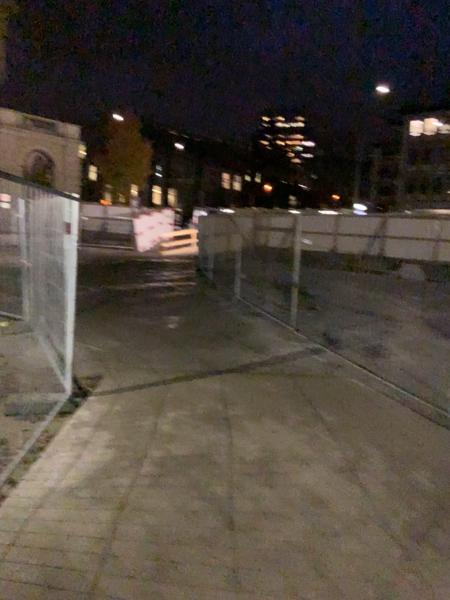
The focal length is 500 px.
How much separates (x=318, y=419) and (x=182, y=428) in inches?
50.7

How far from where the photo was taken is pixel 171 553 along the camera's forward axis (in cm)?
229

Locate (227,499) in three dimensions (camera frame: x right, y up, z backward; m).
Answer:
(0.02, -1.17, -2.84)

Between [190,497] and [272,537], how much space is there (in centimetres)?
56

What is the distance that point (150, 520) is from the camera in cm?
256

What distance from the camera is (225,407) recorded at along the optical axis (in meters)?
4.67

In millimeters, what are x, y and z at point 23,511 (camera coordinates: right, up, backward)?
(-1026, -1113, -2557)

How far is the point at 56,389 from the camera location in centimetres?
407

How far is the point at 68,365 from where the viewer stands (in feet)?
13.5

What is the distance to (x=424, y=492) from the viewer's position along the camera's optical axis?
305 cm

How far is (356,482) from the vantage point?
3152mm

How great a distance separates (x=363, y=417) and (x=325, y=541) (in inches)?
91.4

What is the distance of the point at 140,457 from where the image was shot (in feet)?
11.0

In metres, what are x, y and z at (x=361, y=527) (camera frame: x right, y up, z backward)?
(0.72, -1.23, -2.62)

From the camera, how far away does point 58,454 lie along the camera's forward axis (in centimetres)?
328
